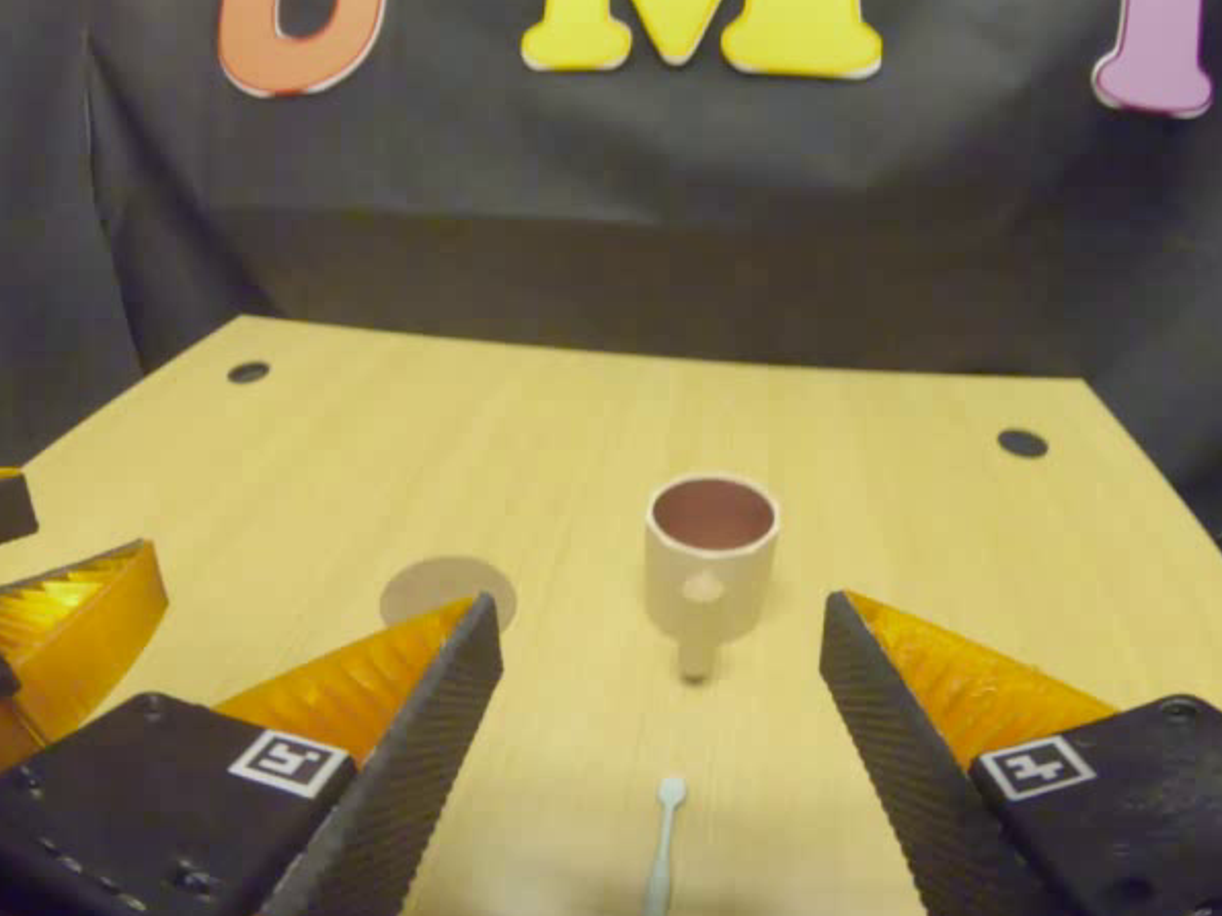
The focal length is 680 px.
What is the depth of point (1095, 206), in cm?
56.3
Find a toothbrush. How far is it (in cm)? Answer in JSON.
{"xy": [674, 787], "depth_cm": 24.9}
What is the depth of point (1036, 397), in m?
0.637
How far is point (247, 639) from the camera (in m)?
0.318
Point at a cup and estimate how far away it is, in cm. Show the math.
Location: (711, 524)
Opposite edges: (645, 577), (767, 577)
Apparent size = 767 - 645 = 122 px
Real size ≈ 6.0 cm
Depth = focal length × real size / apparent size = 680 × 6.0 / 122 = 33.4 cm
